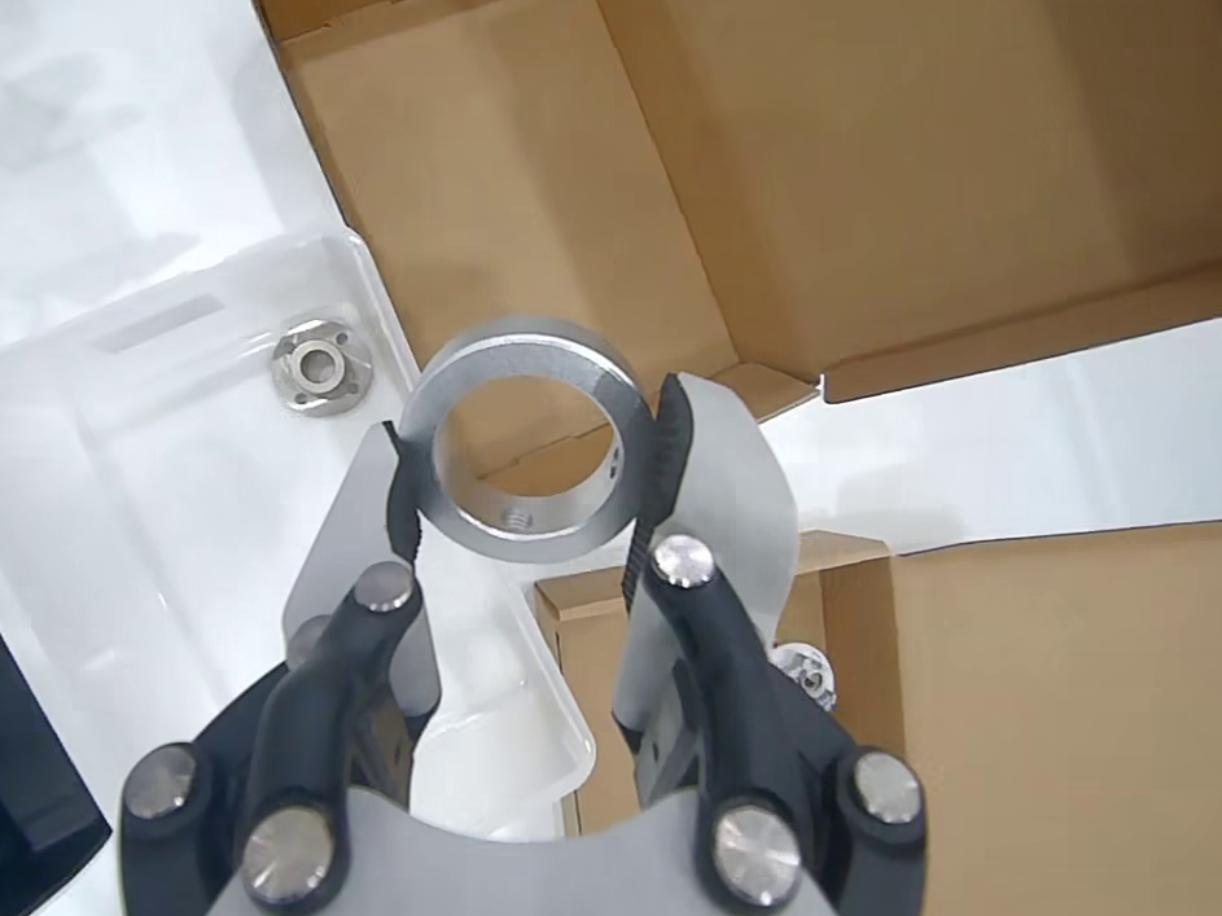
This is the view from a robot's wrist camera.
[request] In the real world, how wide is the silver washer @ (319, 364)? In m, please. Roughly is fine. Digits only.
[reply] 0.05
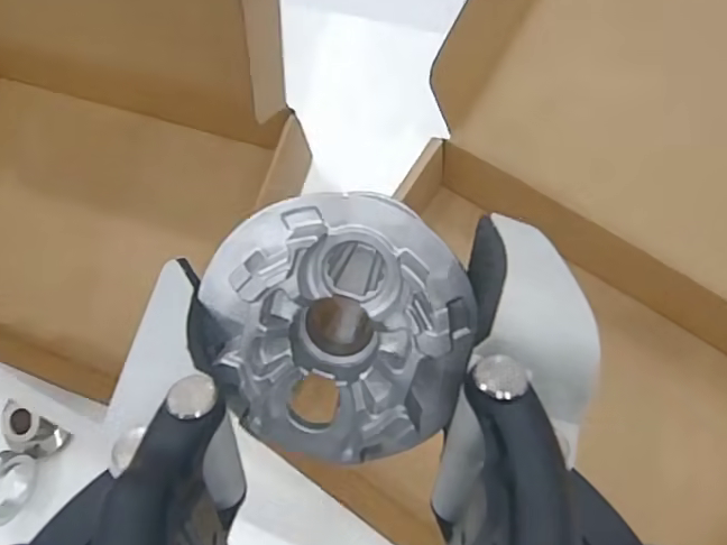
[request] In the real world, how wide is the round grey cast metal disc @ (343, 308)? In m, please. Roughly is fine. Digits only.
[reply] 0.05
